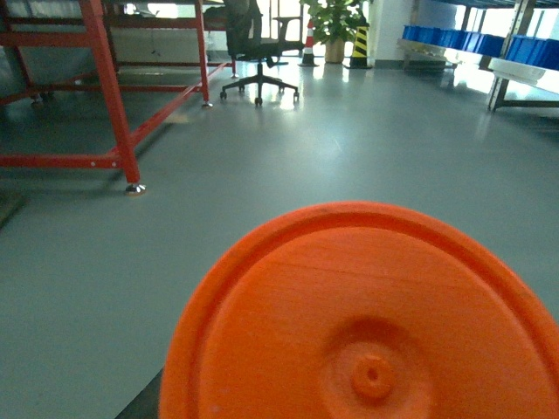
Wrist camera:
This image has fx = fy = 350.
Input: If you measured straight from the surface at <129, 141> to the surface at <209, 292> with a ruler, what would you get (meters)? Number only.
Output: 1.394
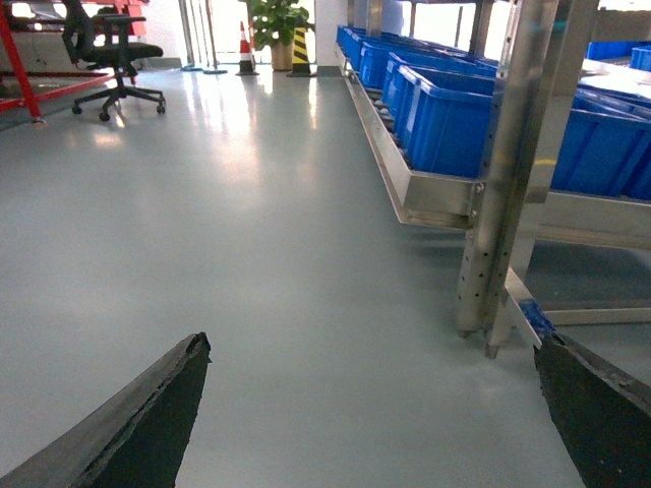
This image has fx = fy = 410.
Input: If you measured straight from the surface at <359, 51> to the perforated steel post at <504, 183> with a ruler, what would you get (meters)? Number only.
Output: 1.495
